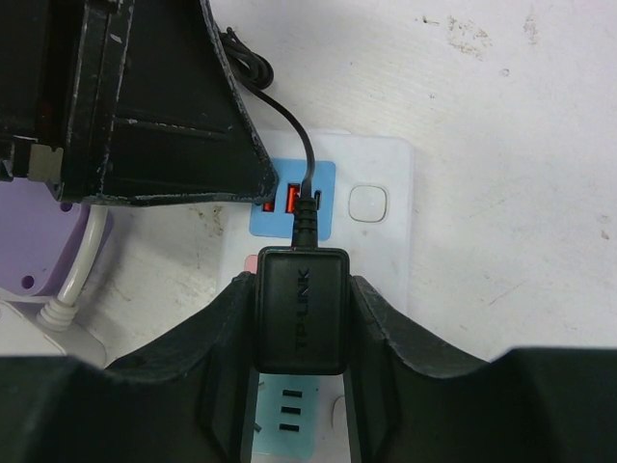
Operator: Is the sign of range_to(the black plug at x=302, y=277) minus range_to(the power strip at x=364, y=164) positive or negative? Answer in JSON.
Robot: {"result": "negative"}
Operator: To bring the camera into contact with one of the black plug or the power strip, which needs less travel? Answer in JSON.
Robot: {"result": "the black plug"}
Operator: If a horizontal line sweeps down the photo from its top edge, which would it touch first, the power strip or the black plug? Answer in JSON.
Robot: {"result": "the power strip"}
